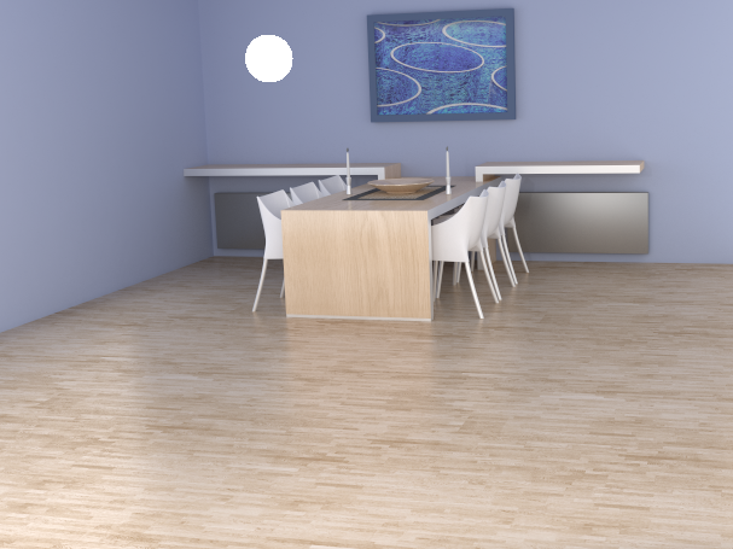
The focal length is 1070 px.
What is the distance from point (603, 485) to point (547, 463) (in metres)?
0.31

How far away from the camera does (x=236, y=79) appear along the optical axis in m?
9.55

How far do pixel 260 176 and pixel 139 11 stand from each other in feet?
5.96

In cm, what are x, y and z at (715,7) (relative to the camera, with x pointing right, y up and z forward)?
(272, 208, 815)

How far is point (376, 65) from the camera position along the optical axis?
9.04 m

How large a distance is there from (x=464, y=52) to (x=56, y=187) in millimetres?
3416

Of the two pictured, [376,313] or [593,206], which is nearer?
[376,313]

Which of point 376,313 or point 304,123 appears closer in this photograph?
point 376,313

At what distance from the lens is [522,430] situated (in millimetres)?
4698

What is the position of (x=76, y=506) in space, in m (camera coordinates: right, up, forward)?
(-1.08, -0.86, 4.10)

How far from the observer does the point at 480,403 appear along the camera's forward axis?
5.11 meters

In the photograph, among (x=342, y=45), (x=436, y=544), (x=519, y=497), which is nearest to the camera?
(x=436, y=544)

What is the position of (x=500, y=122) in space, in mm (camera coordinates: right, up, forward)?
(1118, 1270, 8856)

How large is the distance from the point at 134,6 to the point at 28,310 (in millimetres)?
2668

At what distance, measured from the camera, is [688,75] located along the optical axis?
830 centimetres

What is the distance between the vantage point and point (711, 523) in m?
3.64

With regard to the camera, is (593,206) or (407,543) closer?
(407,543)

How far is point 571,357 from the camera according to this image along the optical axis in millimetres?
5854

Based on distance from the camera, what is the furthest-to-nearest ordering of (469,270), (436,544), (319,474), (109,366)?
(469,270) > (109,366) > (319,474) > (436,544)

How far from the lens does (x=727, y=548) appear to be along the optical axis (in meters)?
3.44

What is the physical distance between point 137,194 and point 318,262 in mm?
2257

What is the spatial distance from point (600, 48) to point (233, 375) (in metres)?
4.41

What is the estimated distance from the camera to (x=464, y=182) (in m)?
8.49
